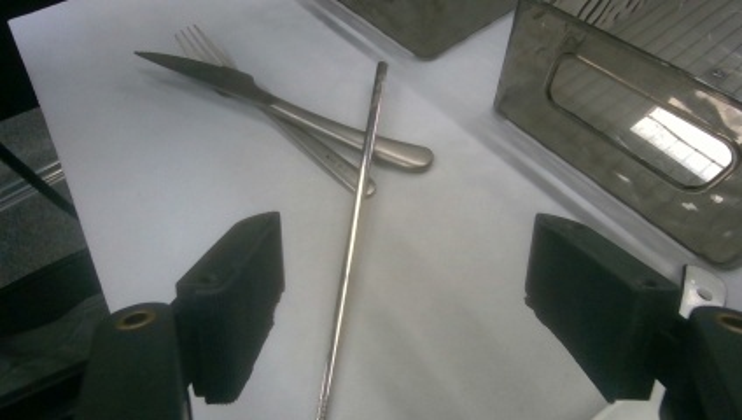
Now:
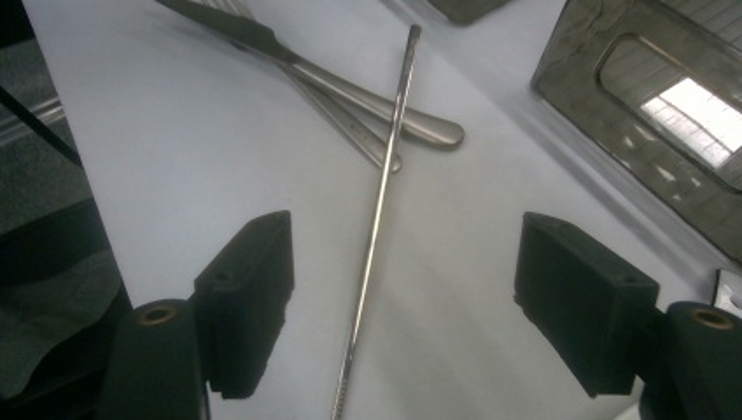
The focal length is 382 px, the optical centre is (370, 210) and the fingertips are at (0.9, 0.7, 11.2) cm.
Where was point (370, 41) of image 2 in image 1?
[342, 79]
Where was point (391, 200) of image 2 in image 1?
[366, 222]
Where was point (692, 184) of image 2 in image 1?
[650, 186]
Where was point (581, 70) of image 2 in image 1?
[536, 90]
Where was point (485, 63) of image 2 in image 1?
[450, 92]
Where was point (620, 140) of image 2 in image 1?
[580, 152]
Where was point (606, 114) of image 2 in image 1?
[564, 129]
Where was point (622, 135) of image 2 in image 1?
[581, 147]
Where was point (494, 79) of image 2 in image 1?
[459, 105]
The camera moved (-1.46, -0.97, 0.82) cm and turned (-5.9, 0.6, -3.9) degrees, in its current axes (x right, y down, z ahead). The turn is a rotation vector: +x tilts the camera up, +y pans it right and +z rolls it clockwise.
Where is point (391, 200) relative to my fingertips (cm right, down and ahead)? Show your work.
Match in image 1: (366, 222)
Lens distortion: small
With the camera's turn undone = (366, 222) rotated by (5.9, -0.6, 3.9) degrees = (363, 182)
Disparity in x = 363 − 391 = -28 px
Pixels from centre = 363 − 370 = -7 px
Depth = (focal length × move right − pixels from centre × move ahead) ÷ disparity = (382 × (-1.46) − (-7) × 0.82) ÷ (-28) = (-557.72 − (-5.74)) ÷ (-28) = -551.98 ÷ (-28) = 19.7 cm
Right of the camera = (x − centre x) × depth ÷ focal length = (391 − 370) × 19.7 ÷ 382 = 1.1 cm
Down from the camera = (y − centre y) × depth ÷ focal length = (200 − 210) × 19.7 ÷ 382 = -0.5 cm
Offset = (right, down, depth) − fingertips = (1.1, -0.5, 19.7) − (0.9, 0.7, 11.2) = (0.2, -1.2, 8.5) cm
Is that point where the fingertips would close? no
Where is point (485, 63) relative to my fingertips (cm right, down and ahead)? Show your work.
Match in image 1: (450, 92)
Lens distortion: small
With the camera's turn undone = (450, 92) rotated by (5.9, -0.6, 3.9) degrees = (458, 54)
Disparity in x = 458 − 485 = -27 px
Pixels from centre = 458 − 370 = 88 px
Depth = (focal length × move right − pixels from centre × move ahead) ÷ disparity = (382 × (-1.46) − 88 × 0.82) ÷ (-27) = (-557.72 − 72.16) ÷ (-27) = -629.88 ÷ (-27) = 23.3 cm
Right of the camera = (x − centre x) × depth ÷ focal length = (485 − 370) × 23.3 ÷ 382 = 7.0 cm
Down from the camera = (y − centre y) × depth ÷ focal length = (63 − 210) × 23.3 ÷ 382 = -9.0 cm
Offset = (right, down, depth) − fingertips = (7.0, -9.0, 23.3) − (0.9, 0.7, 11.2) = (6.1, -9.7, 12.1) cm
Is that point where the fingertips would close? no
